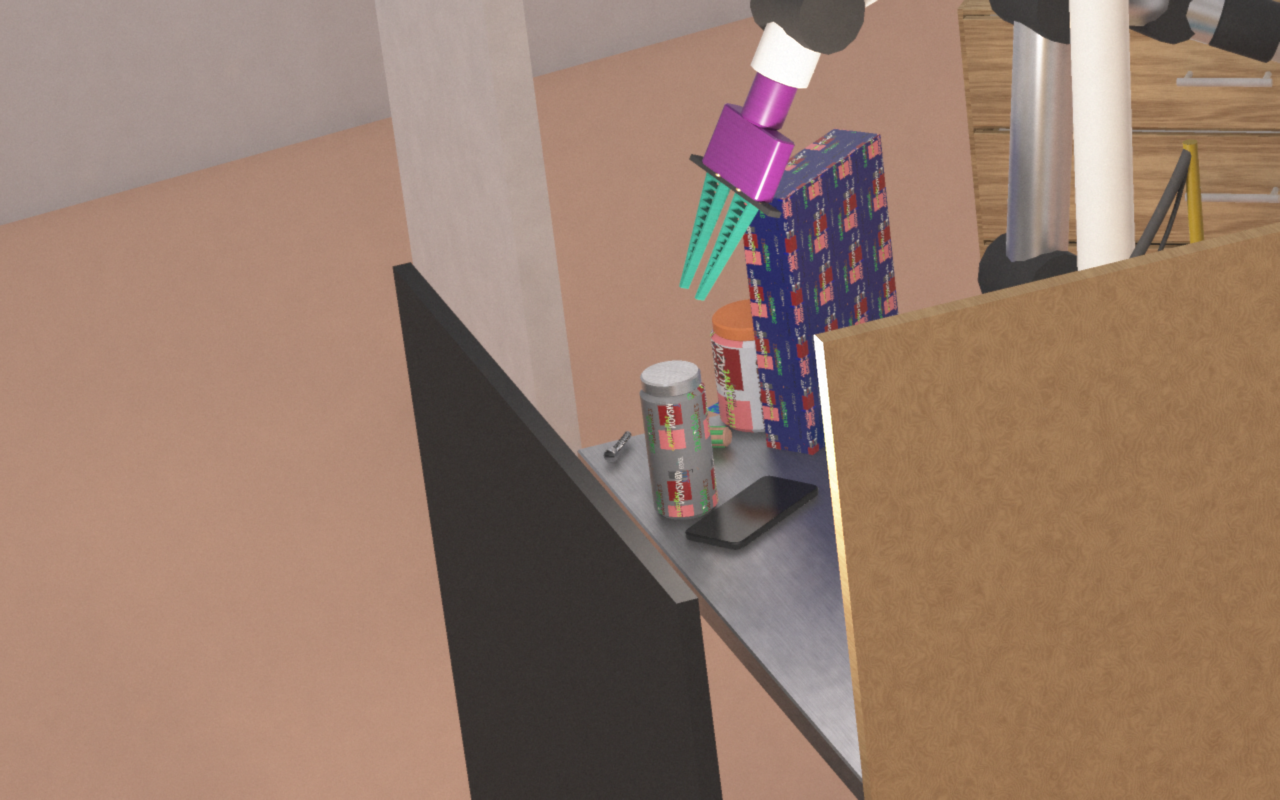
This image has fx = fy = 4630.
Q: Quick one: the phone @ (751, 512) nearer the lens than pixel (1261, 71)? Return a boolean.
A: True
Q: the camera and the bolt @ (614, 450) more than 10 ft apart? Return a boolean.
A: True
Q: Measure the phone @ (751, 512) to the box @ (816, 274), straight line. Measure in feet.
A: Straight line: 0.9 ft.
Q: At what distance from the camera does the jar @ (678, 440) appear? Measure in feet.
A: Close to 15.3 ft.
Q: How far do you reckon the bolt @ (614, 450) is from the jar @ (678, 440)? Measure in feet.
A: 0.6 ft or so.
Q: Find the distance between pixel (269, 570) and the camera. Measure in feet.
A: Its depth is about 21.6 ft.
